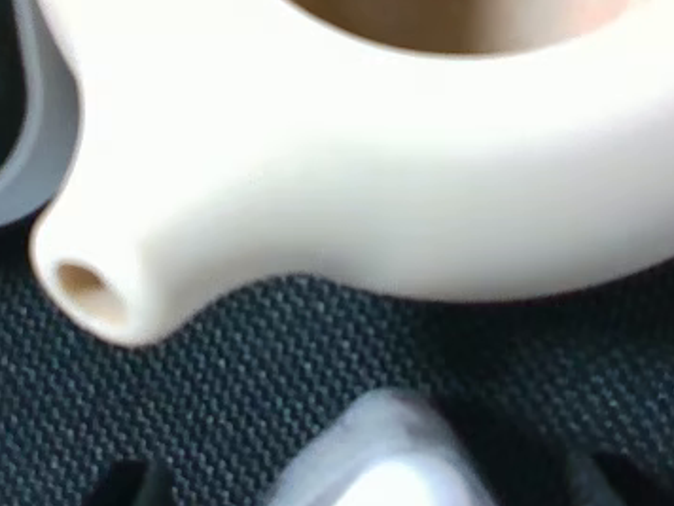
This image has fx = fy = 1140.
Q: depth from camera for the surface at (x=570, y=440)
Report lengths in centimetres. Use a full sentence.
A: Seen from the camera, the surface at (x=570, y=440) lies at a depth of 14.7 centimetres.
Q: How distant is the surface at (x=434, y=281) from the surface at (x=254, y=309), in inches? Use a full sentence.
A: A straight line from the surface at (x=254, y=309) to the surface at (x=434, y=281) would be 2.1 inches long.
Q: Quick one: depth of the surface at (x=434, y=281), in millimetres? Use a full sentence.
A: Looking through the camera, the surface at (x=434, y=281) is about 102 millimetres away.
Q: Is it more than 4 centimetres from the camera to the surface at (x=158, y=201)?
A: Yep.
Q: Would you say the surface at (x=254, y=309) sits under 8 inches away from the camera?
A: Yep.
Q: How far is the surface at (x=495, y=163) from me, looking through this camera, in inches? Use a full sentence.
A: In camera coordinates, the surface at (x=495, y=163) has a depth of 3.6 inches.
